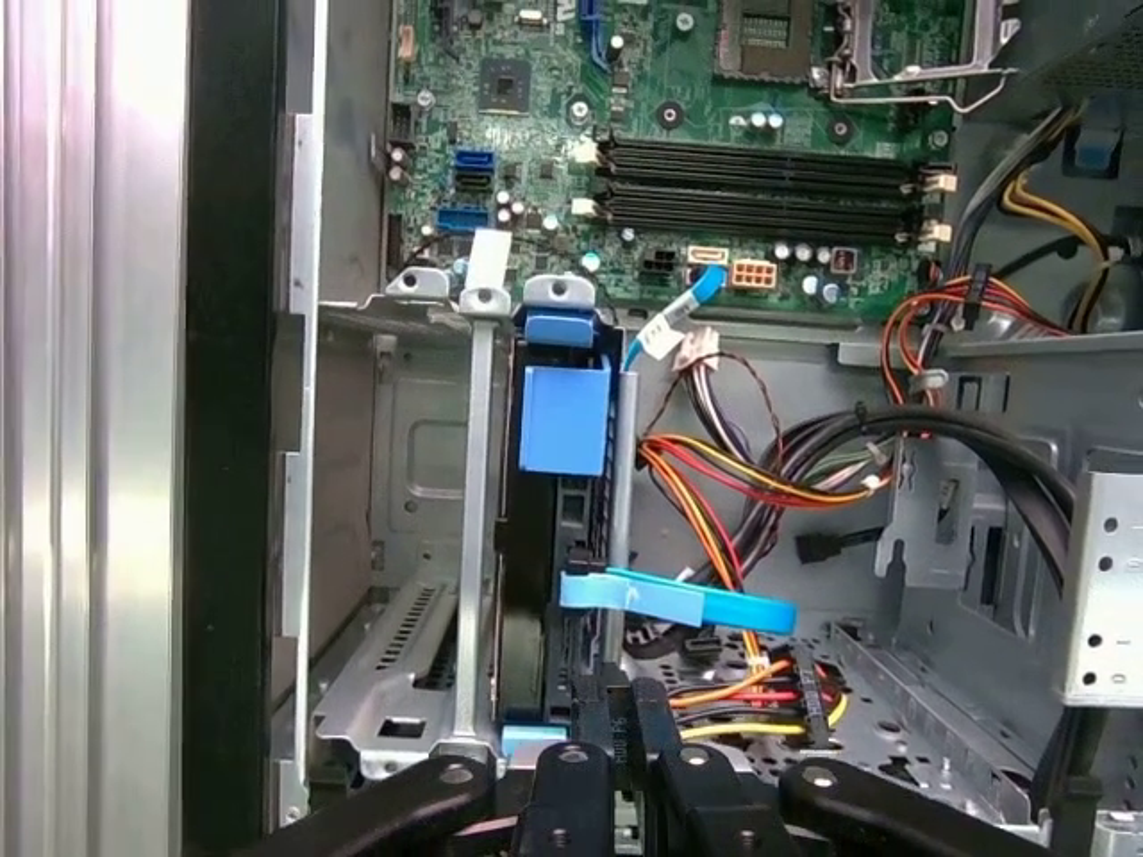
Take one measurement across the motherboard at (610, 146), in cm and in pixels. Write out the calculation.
True size: about 23.6 cm
Endpoints: (388, 132), (944, 167)
Apparent size = sqrt((944 - 388)^2 + (167 - 132)^2) = 557 px
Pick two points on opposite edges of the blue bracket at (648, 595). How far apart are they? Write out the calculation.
True size: about 5.9 cm
Endpoints: (562, 583), (795, 617)
Apparent size = sqrt((795 - 562)^2 + (617 - 583)^2) = 235 px
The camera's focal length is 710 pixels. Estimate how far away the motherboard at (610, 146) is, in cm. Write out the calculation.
Depth = focal length * true size / apparent size = 710 * 23.6 / 557 = 30.1 cm
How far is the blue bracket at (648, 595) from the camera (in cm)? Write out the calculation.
Depth = focal length * true size / apparent size = 710 * 5.9 / 235 = 17.8 cm
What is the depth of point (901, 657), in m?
0.312
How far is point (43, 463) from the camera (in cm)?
32.8
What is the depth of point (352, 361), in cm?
28.4
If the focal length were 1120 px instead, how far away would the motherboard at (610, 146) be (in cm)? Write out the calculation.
Depth = focal length * true size / apparent size = 1120 * 23.6 / 557 = 47.5 cm
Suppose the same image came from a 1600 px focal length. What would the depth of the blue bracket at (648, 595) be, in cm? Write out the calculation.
Depth = focal length * true size / apparent size = 1600 * 5.9 / 235 = 40.2 cm
